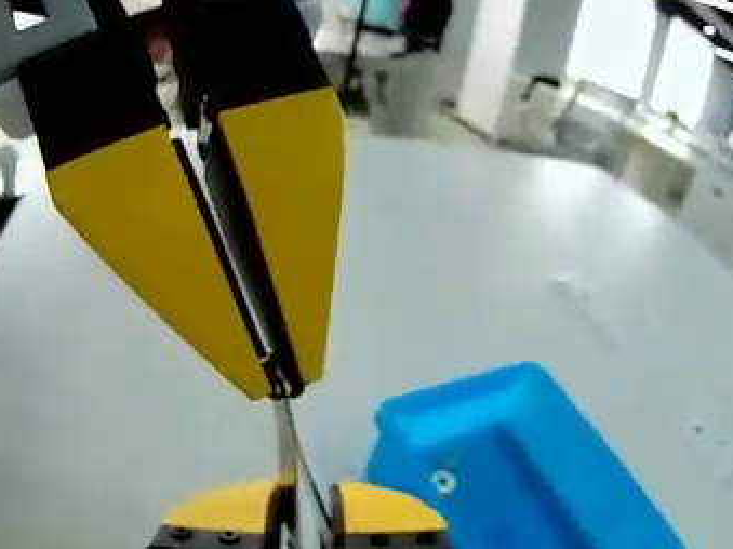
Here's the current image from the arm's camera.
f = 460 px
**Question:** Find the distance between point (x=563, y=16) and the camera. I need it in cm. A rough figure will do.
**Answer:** About 300 centimetres.

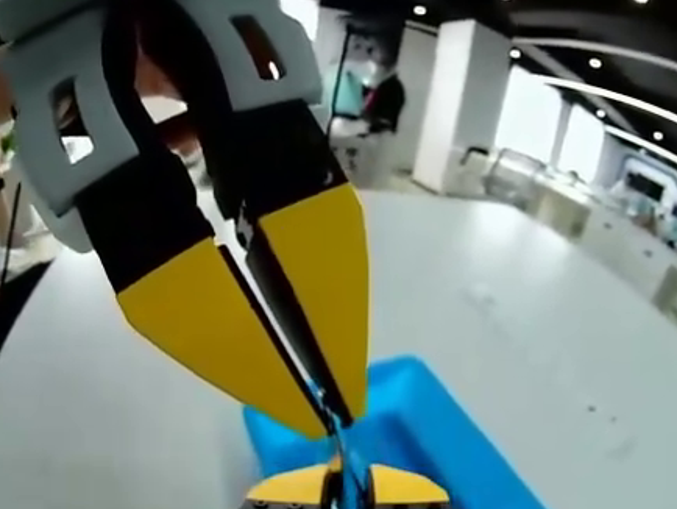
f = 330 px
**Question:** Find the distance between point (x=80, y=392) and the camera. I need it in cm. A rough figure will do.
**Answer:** About 20 centimetres.

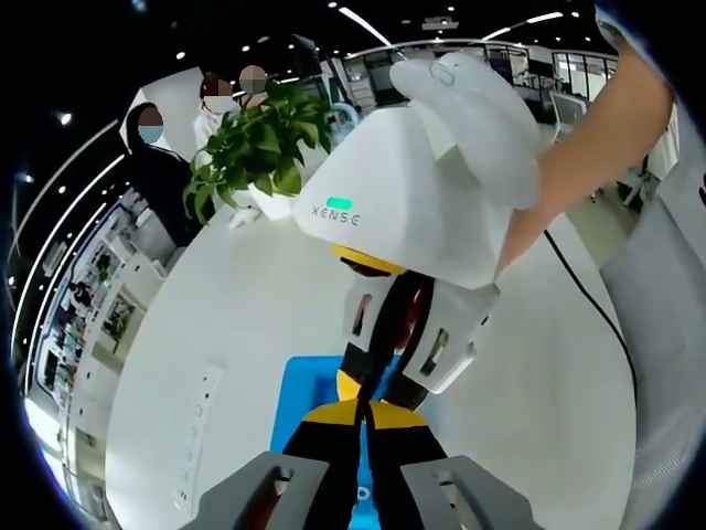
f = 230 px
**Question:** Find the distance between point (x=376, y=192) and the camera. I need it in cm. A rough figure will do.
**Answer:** About 7 centimetres.

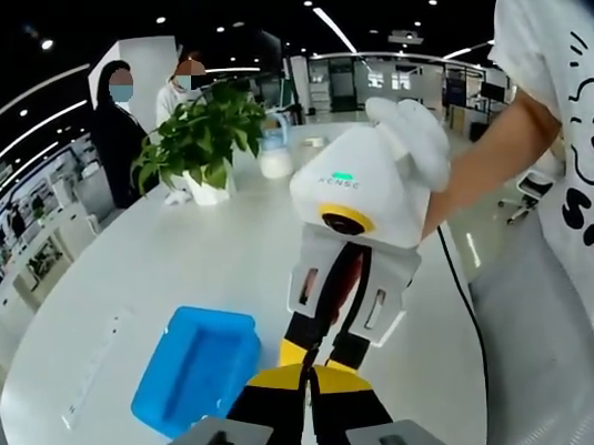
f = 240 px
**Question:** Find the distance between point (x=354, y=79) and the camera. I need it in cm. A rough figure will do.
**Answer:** About 442 centimetres.

